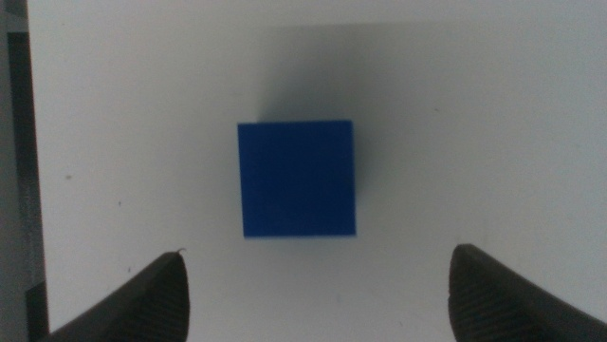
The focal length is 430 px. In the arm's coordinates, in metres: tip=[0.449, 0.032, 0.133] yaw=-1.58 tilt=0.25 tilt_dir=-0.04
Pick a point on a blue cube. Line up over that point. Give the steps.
Blue cube: at (296, 179)
Going straight down, the gripper lands at: (312, 225)
Error right in the image ~ -0.006 m
Error up in the image ~ 0.020 m
Image right, in the arm's axes = (cos(yaw), sin(yaw)) = (cos(-1.58), sin(-1.58)) = (-0.009, -1.000)
Image up, in the arm's axes = (-sin(yaw), cos(yaw)) = (1.000, -0.009)
Move = error right * image right + error up * image up = -0.006 * (-0.009, -1.000) + 0.020 * (1.000, -0.009) = (0.020, 0.006) m
Goal = tip + move = (0.449, 0.032) + (0.020, 0.006) = (0.469, 0.038) m
Length of the move = sqrt(0.020**2 + 0.006**2) = 0.021 m
Already lined up (within 0.02 m)? 0.021 >= 0.02, so no
